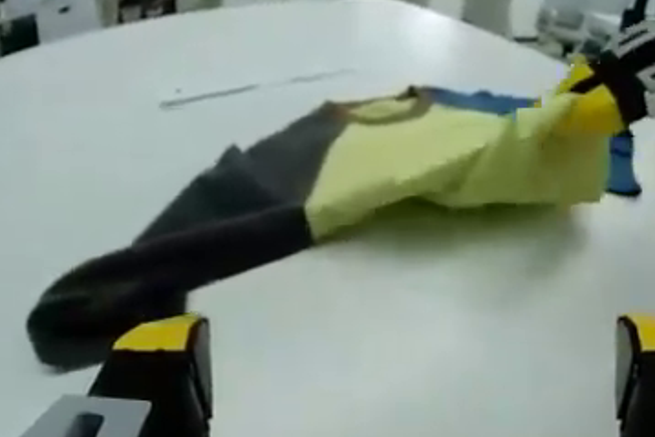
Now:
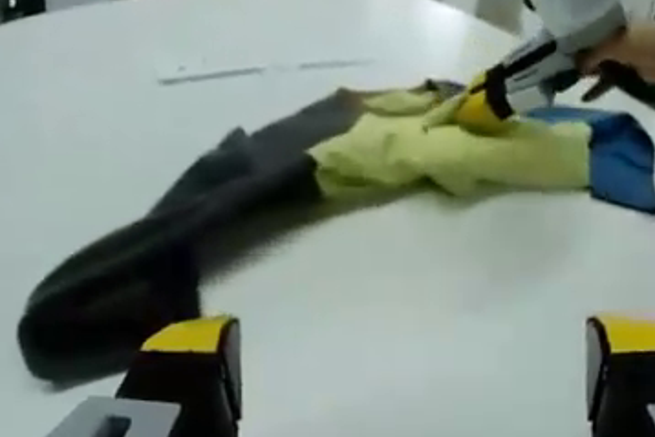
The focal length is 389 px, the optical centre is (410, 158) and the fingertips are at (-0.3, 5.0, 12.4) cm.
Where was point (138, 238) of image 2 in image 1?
[139, 252]
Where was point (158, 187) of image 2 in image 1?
[160, 205]
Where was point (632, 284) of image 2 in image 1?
[628, 275]
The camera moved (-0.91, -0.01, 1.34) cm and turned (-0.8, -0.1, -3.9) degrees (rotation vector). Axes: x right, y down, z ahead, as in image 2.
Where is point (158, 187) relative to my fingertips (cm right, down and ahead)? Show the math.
Same point in image 1: (160, 205)
Lens distortion: too large to triangulate
Estimated depth ≈ 23.7 cm
Right of the camera ≈ -18.2 cm
Down from the camera ≈ 2.1 cm
From the fingertips = (right, down, depth) - fingertips = (-18.2, 2.1, 23.7) - (-0.3, 5.0, 12.4) = (-17.9, -2.9, 11.3) cm
Between the fingers? no
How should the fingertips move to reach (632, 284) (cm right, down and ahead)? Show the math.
Same point in image 1: (628, 275)
Lens distortion: too large to triangulate
Estimated depth ≈ 23.9 cm
Right of the camera ≈ 16.1 cm
Down from the camera ≈ 9.2 cm
From the fingertips = (right, down, depth) - fingertips = (16.1, 9.2, 23.9) - (-0.3, 5.0, 12.4) = (16.4, 4.2, 11.5) cm
Between the fingers? no
